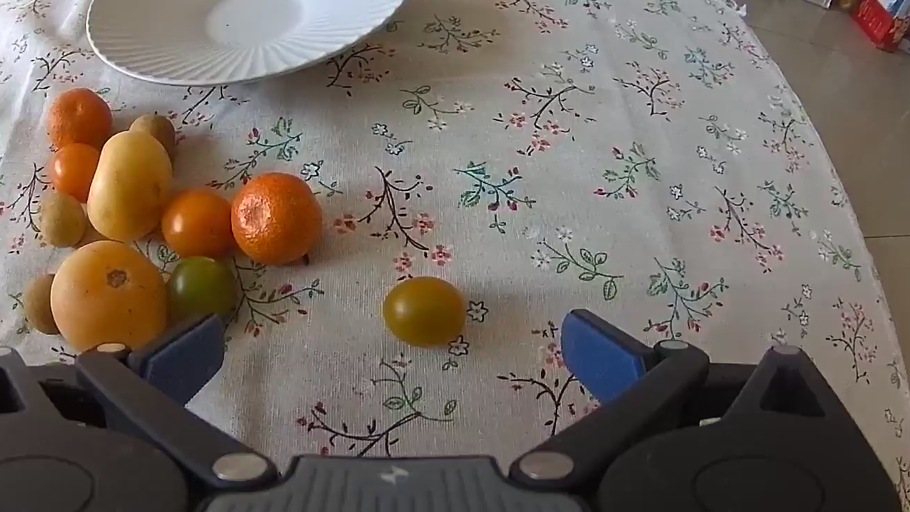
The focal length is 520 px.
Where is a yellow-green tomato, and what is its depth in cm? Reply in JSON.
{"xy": [425, 310], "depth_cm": 18.9}
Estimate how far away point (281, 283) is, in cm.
21.2
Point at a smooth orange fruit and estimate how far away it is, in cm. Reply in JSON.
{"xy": [277, 215], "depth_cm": 19.9}
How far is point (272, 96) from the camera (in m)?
0.272
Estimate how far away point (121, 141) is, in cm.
20.8
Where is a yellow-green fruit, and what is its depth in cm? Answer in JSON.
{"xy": [130, 187], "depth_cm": 20.1}
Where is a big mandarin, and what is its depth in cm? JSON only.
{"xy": [80, 115], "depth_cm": 23.8}
